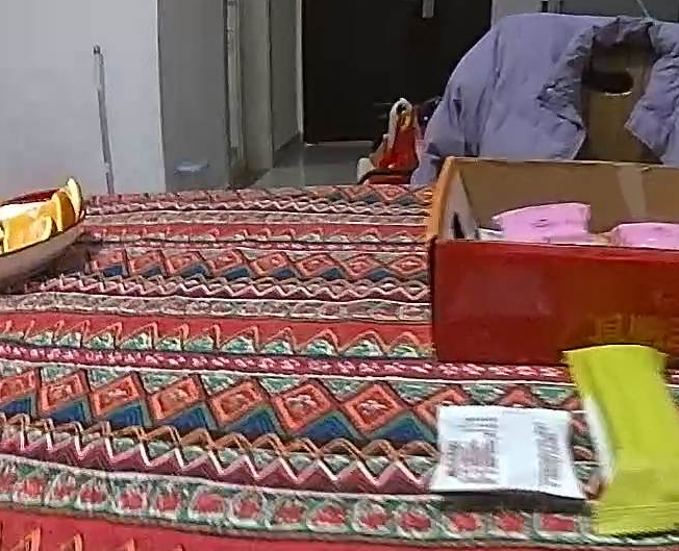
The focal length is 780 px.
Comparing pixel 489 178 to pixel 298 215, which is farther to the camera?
pixel 298 215

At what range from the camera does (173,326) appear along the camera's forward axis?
0.495 m

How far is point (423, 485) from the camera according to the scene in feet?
1.040

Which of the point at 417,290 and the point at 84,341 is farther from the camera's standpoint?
the point at 417,290

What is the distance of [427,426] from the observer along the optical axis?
0.362 meters

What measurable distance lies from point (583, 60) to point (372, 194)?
705 mm

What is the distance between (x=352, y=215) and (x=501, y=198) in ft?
0.499

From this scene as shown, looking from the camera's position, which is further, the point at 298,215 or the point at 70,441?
the point at 298,215

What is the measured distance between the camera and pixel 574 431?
34.8cm

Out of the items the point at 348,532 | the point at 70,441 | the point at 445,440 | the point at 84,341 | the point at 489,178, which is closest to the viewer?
the point at 348,532

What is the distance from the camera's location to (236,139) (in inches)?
156.56

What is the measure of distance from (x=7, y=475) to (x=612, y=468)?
0.274 meters

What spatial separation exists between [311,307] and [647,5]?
2.879 metres

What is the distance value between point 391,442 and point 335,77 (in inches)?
188.51

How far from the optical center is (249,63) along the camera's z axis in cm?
415.1

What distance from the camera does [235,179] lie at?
154.12 inches

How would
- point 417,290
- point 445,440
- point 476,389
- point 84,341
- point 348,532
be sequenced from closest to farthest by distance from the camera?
point 348,532 < point 445,440 < point 476,389 < point 84,341 < point 417,290

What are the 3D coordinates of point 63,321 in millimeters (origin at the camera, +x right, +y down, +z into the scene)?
(-193, 26, 516)

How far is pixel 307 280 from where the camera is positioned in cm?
55.7

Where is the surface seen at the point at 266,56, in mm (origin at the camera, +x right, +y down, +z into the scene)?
(-450, -1234, 4301)

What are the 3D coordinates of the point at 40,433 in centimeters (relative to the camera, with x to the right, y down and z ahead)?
(-15.6, 7.4, 37.2)

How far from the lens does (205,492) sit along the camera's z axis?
0.322 m

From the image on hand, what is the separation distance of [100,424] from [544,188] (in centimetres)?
38.7
